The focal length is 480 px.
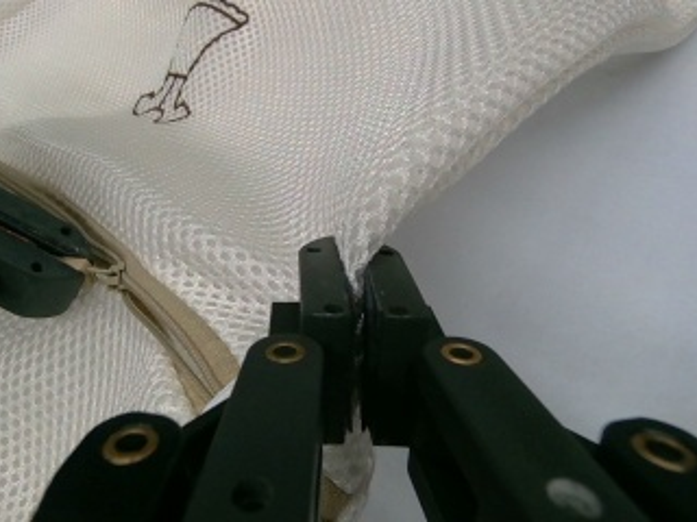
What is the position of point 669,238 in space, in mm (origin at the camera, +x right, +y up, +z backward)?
(108, 8, -171)

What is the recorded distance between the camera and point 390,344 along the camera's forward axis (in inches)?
3.09

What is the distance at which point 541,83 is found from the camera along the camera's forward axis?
0.418ft

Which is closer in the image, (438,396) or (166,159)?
(438,396)

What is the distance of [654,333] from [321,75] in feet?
0.525

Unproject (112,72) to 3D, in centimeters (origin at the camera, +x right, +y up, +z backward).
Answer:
(-13.0, 10.4, -24.9)

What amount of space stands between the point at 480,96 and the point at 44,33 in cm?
28.8

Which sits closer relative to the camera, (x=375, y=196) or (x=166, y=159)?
(x=375, y=196)

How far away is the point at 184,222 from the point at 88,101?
15.4 cm

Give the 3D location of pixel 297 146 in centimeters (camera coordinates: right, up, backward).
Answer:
(-2.2, 4.8, -19.9)

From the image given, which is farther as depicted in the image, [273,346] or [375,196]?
[375,196]

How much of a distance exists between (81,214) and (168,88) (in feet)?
0.335

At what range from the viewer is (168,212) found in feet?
0.494

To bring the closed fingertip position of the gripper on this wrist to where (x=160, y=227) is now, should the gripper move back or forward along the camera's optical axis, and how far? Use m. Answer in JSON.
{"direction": "forward", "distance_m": 0.032}

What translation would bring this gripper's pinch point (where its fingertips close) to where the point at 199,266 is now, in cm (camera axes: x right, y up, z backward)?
(-4.1, 0.5, -2.0)

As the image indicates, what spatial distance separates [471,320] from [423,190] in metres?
0.066

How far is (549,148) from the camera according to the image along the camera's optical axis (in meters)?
0.196

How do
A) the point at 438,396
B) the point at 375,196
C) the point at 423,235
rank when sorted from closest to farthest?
the point at 438,396, the point at 375,196, the point at 423,235

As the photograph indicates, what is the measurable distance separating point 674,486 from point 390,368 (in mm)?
38

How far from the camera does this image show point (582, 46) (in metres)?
0.134

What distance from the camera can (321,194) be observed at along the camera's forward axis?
0.583 feet

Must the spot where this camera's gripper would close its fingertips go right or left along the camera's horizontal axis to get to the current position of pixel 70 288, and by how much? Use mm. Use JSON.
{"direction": "left", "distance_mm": 72}

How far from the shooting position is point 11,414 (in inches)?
5.46

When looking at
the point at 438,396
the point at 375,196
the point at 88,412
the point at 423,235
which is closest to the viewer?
the point at 438,396

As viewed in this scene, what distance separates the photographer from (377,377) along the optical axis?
3.15 inches

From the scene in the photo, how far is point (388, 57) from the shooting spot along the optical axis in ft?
0.635

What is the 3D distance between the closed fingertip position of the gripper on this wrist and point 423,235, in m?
0.077
